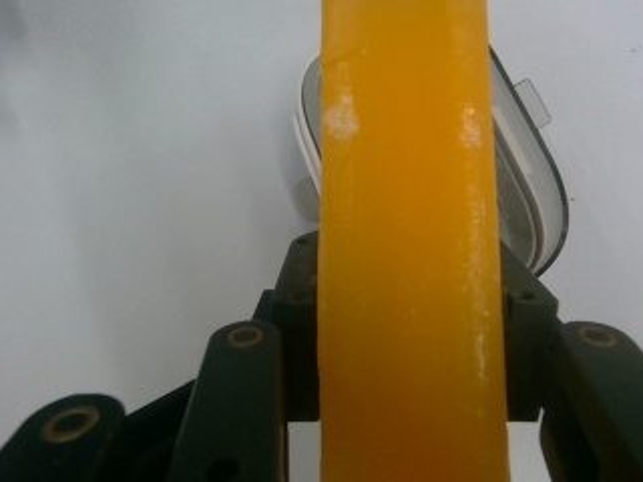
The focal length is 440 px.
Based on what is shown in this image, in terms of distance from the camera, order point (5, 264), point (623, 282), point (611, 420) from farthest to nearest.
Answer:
1. point (5, 264)
2. point (623, 282)
3. point (611, 420)

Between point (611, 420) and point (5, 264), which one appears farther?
point (5, 264)

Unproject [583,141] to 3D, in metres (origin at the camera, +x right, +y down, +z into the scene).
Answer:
(0.140, -0.053, 0.222)

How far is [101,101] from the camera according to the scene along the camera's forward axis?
0.244m

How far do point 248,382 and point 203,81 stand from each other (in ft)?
0.710

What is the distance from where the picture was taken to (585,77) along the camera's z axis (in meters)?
0.231

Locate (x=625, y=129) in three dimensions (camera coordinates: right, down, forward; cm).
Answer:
(16.4, -6.0, 22.2)

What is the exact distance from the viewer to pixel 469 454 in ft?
0.210

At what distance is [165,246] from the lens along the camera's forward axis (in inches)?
8.74

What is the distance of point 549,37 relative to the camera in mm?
238

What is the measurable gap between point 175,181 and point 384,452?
19.5 cm

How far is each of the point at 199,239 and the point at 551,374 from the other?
182 millimetres

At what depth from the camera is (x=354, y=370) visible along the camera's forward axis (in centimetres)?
6.7

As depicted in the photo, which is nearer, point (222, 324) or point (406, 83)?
point (406, 83)

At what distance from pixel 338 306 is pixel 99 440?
3.6 cm

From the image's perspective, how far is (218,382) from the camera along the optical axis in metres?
0.063

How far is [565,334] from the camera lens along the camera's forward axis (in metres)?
0.070

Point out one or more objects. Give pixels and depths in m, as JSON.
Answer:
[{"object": "orange soap bar", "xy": [404, 250], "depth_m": 0.067}]
